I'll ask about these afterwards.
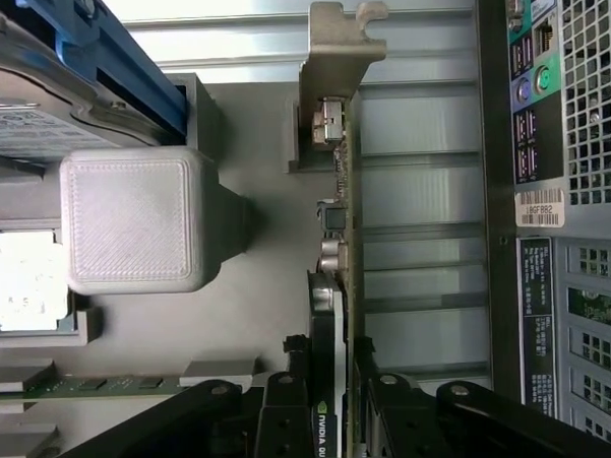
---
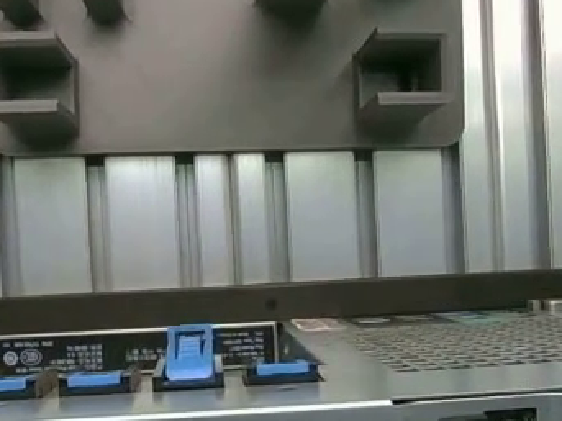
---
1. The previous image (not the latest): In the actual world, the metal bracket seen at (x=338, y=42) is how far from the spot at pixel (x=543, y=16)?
0.122 m
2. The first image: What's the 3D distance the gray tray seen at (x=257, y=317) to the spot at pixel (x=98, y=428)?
0.106 m
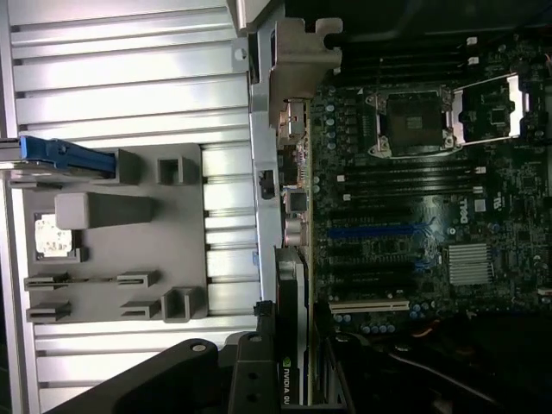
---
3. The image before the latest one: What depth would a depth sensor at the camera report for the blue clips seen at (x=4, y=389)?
0.131 m
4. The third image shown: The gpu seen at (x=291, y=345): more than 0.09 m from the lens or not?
yes
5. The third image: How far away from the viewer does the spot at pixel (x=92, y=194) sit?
0.269 m
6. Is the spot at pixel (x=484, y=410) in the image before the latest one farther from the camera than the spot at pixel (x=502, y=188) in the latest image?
no
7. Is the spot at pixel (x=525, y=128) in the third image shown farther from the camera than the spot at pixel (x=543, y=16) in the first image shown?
yes
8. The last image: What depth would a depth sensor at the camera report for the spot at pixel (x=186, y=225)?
0.400 m
